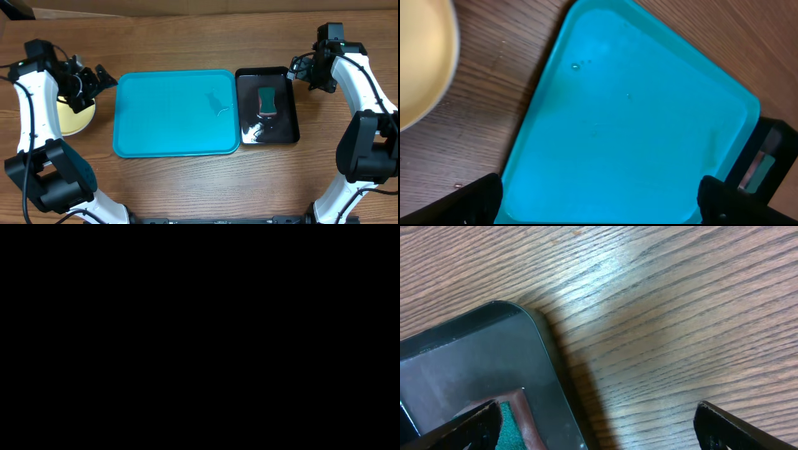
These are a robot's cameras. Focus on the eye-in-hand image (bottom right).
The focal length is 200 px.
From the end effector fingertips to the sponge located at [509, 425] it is 4 in.
